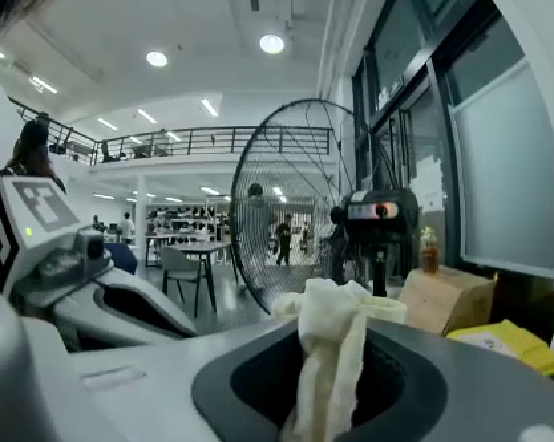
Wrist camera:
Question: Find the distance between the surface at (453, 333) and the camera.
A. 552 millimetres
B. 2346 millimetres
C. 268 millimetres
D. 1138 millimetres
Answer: A.

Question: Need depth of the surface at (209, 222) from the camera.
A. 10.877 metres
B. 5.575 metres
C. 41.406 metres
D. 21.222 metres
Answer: B.

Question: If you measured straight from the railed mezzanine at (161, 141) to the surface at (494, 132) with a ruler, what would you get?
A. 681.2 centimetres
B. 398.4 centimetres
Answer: A.

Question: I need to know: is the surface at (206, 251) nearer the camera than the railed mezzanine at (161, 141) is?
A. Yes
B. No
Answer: A.

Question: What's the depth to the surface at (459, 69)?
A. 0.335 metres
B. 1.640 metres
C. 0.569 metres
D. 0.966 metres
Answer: D.

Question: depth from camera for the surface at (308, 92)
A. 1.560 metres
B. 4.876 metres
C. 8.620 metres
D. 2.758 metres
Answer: B.

